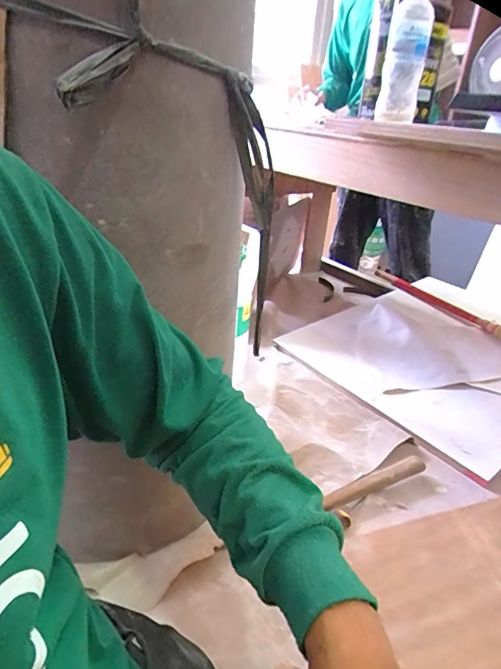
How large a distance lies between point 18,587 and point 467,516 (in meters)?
0.563

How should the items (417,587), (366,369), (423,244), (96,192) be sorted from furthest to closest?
(423,244) > (366,369) > (417,587) > (96,192)

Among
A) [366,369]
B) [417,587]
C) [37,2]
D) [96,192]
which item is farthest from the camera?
[366,369]

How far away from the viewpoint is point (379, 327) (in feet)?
3.837

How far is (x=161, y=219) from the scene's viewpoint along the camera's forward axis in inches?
16.46

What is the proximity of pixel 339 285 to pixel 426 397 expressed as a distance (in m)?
0.728

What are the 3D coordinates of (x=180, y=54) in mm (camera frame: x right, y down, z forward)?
(-58, -236, 362)

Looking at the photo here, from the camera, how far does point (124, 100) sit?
0.362 metres

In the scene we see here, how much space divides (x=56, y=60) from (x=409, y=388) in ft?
2.976

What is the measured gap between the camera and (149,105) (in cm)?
37.2

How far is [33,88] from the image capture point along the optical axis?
343mm

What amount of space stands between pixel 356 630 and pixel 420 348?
3.012ft

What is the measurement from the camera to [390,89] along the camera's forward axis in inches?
34.02

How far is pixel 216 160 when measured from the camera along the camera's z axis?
0.430m

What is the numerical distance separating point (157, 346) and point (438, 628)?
1.484 ft

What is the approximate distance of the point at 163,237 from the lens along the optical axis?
0.427 metres

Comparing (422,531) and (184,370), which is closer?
(184,370)

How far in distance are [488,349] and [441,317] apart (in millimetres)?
197

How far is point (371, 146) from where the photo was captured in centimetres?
76.5

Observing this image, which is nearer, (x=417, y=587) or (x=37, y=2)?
(x=37, y=2)

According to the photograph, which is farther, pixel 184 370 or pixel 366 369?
pixel 366 369

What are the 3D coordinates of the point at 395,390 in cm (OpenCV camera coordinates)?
(32.7, 12.6, 98.2)

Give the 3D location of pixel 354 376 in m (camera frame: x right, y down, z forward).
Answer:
(0.247, 0.098, 1.037)
